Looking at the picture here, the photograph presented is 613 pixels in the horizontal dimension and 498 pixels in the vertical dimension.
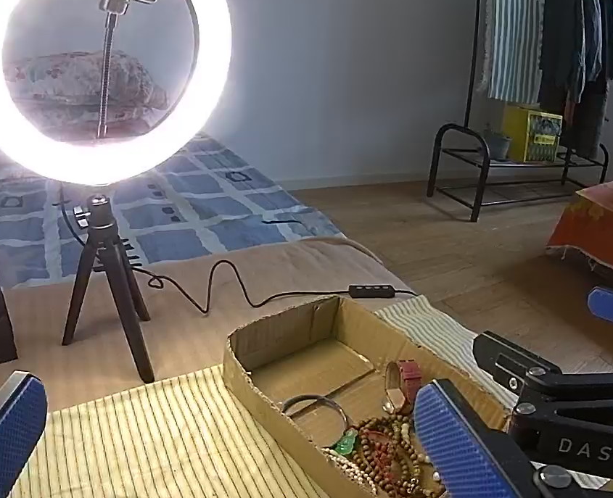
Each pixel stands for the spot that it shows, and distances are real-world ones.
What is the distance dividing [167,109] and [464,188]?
214.0 centimetres

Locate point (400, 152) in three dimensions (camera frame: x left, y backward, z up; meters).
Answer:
(-0.501, -2.269, 0.496)

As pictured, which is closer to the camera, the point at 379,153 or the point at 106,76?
the point at 106,76

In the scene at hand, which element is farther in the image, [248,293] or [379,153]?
[379,153]

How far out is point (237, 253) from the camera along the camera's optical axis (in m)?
0.735

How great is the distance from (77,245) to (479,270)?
4.233ft

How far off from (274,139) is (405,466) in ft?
5.554

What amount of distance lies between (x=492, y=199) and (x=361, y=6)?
114.8 cm

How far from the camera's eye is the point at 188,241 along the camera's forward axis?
787 millimetres

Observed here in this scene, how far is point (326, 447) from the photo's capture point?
1.277 ft

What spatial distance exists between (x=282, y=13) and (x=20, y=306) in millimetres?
1584

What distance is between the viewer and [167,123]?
40.7 cm

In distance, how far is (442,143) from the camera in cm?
216.8

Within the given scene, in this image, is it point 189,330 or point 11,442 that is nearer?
point 11,442

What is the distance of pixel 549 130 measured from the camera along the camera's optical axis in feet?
6.840

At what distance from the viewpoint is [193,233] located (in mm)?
827

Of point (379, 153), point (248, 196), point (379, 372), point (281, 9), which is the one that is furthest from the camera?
point (379, 153)

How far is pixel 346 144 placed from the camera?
6.872 feet

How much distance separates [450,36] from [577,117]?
0.866 metres

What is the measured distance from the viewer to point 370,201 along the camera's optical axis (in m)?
2.019

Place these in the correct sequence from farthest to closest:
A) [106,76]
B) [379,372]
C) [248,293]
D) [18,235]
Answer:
[18,235] → [248,293] → [379,372] → [106,76]

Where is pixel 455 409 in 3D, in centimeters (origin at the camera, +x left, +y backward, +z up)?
(-3.6, -9.5, -3.6)

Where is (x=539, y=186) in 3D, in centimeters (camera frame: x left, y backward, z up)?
(-151.9, -259.3, 39.2)
